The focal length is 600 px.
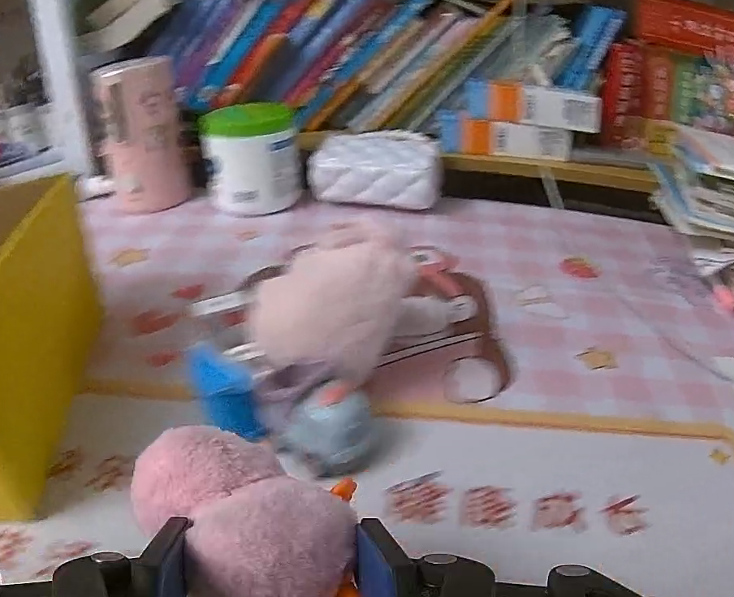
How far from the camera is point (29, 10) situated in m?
0.881

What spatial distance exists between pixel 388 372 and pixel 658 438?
7.08 inches

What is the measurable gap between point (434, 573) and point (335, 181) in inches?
21.27

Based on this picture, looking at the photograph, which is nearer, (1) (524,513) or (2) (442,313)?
(1) (524,513)

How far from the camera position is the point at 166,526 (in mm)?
117

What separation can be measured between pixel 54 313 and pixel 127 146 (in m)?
0.314

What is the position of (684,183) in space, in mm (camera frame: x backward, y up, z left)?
(-508, 116, -299)

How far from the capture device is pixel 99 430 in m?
0.336

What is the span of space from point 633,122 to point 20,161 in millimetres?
878

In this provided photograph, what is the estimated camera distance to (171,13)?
0.685 metres

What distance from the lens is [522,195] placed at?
0.671 meters

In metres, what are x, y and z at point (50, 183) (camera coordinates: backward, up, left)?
(-0.388, 0.089, 0.221)

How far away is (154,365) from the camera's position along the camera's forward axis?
0.394 m

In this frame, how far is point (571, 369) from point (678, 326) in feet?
0.431

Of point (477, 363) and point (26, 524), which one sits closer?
point (26, 524)

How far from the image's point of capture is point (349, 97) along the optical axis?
2.359 feet

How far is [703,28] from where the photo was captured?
61.6cm

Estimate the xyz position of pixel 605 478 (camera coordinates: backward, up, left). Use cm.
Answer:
(-31.2, -9.5, -13.7)

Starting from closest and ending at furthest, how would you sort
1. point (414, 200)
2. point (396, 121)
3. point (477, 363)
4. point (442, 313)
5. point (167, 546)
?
point (167, 546)
point (477, 363)
point (442, 313)
point (414, 200)
point (396, 121)

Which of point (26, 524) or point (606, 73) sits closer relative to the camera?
point (26, 524)

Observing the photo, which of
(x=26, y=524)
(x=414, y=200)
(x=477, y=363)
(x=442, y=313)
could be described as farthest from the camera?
(x=414, y=200)

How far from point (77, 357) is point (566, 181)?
545 millimetres

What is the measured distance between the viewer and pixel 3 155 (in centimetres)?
82.1
